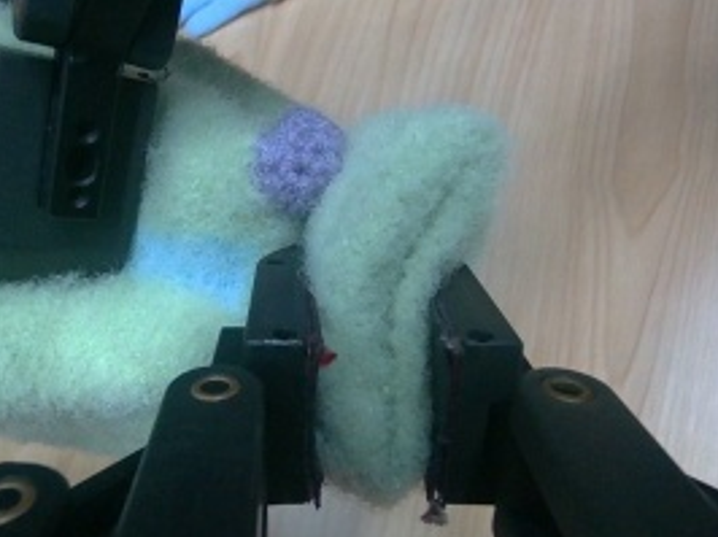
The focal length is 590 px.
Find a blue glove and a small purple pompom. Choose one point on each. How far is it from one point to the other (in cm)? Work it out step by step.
Blue glove: pixel (217, 4), depth ≈ 37.3 cm
Small purple pompom: pixel (300, 149), depth ≈ 9.9 cm
Offset in the image plane ≈ 16.3 cm
Depth offset = 37.3 - 9.9 = 27.4 cm
Straight-line distance = sqrt(offset in the image plane^2 + depth offset^2) = sqrt(16.3^2 + 27.4^2) = 31.9 cm
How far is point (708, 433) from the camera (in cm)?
18.4
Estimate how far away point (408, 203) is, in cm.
8.8
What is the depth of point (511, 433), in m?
0.08
